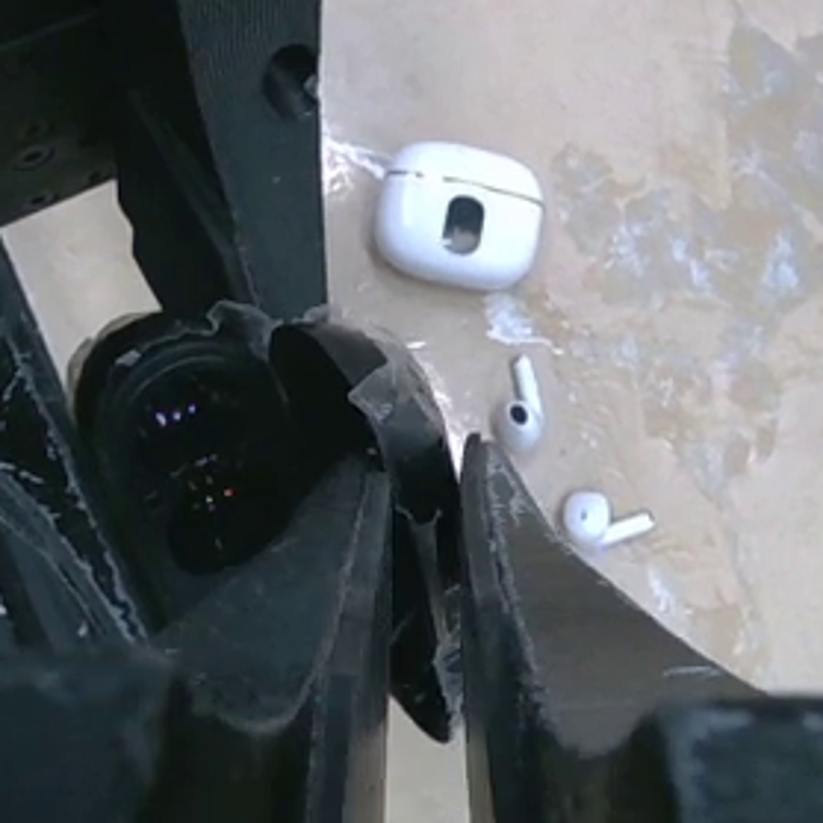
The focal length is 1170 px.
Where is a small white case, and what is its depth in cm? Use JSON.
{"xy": [461, 210], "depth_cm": 36.8}
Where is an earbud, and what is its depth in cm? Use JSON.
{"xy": [520, 417], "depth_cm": 37.7}
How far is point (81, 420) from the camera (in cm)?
14.4
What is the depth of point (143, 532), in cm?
14.7
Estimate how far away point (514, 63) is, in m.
0.404
